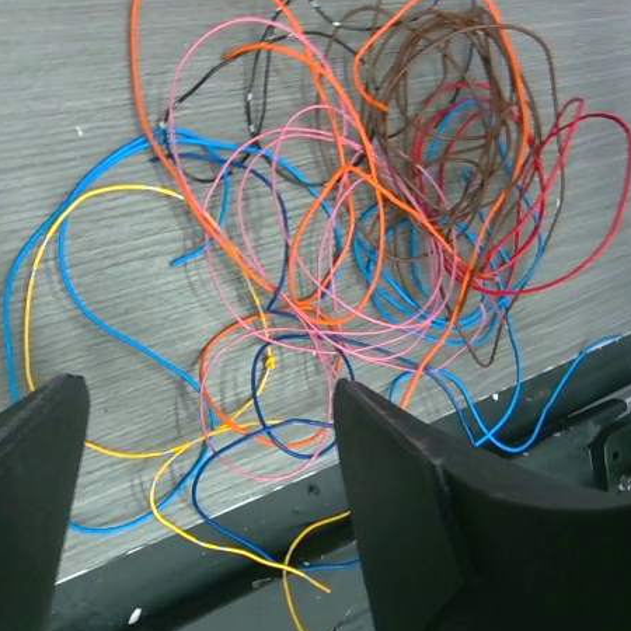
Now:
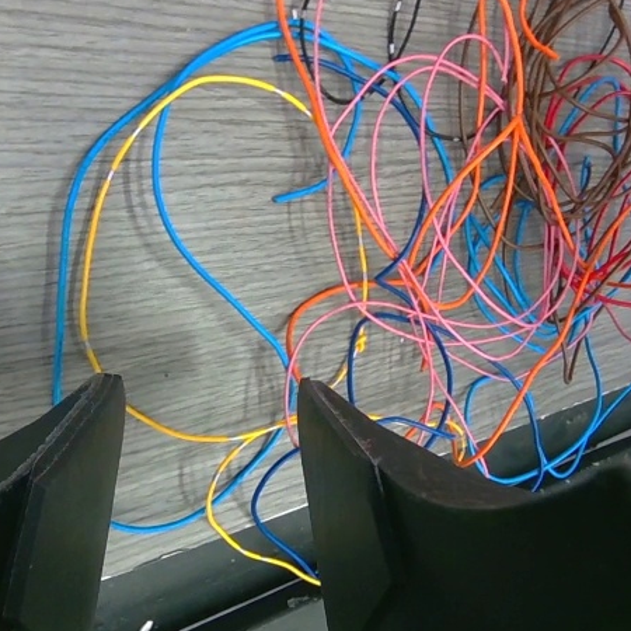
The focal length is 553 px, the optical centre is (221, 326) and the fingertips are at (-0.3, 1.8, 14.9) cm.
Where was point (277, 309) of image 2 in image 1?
[191, 346]
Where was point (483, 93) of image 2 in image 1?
[339, 143]
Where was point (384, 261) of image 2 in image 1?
[269, 296]
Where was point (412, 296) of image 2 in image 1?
[307, 318]
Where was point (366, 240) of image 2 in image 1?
[252, 281]
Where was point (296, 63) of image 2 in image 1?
[164, 162]
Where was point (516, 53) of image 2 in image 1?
[349, 113]
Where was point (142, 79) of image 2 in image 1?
[48, 201]
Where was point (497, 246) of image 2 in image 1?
[382, 262]
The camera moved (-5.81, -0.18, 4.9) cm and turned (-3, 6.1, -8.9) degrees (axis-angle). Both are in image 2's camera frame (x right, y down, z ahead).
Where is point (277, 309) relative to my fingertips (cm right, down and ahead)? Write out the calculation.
Match in image 1: (191, 346)
Lens distortion: small
Corrected for the turn = (191, 346) rotated by (3, -6.1, 8.9) degrees = (131, 308)
Parallax in x = 131 − 277 = -146 px
Pixels from centre = 131 − 221 = -90 px
Depth = (focal length × move right − pixels from centre × move ahead) / parallax = (553 × (-5.81) − (-90) × 4.9) / (-146) = (-3212.93 − (-441)) / (-146) = -2771.93 / (-146) = 19.0 cm
Right of the camera = (x − centre x) × depth / focal length = (277 − 221) × 19.0 / 553 = 1.9 cm
Down from the camera = (y − centre y) × depth / focal length = (309 − 326) × 19.0 / 553 = -0.6 cm
Offset = (right, down, depth) − fingertips = (1.9, -0.6, 19.0) − (-0.3, 1.8, 14.9) = (2.2, -2.4, 4.1) cm
Would closing now pinch that exact spot? no
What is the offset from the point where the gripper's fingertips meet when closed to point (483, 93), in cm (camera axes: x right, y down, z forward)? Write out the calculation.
Match in image 1: (339, 143)
Lens distortion: small
Corrected for the turn = (339, 143) rotated by (3, -6.1, 8.9) degrees = (309, 130)
Parallax in x = 309 − 483 = -174 px
Pixels from centre = 309 − 221 = 88 px
Depth = (focal length × move right − pixels from centre × move ahead) / parallax = (553 × (-5.81) − 88 × 4.9) / (-174) = (-3212.93 − 431.2) / (-174) = -3644.13 / (-174) = 20.9 cm
Right of the camera ≈ 10.0 cm
Down from the camera ≈ -9.0 cm
Offset = (right, down, depth) − fingertips = (10.0, -9.0, 20.9) − (-0.3, 1.8, 14.9) = (10.3, -10.8, 6.0) cm
Would closing now pinch that exact spot? no
